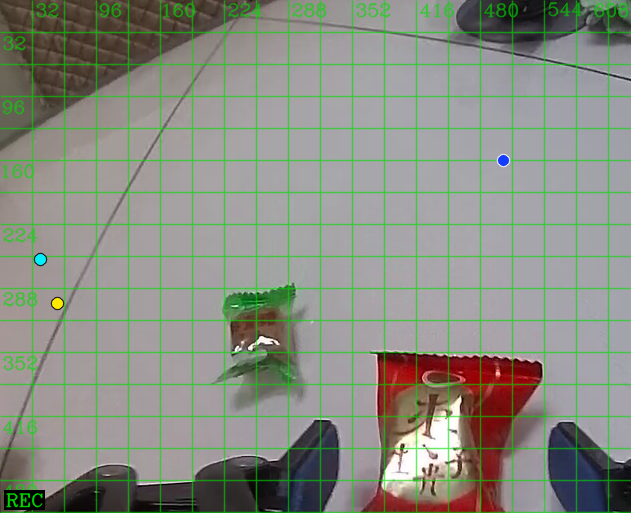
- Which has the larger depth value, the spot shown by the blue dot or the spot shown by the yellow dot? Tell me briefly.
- The spot shown by the yellow dot, by depth.
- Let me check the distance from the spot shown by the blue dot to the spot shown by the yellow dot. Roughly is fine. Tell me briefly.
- Just about 0.24 m.
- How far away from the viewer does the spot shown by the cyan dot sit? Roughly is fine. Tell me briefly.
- Around 0.35 m.
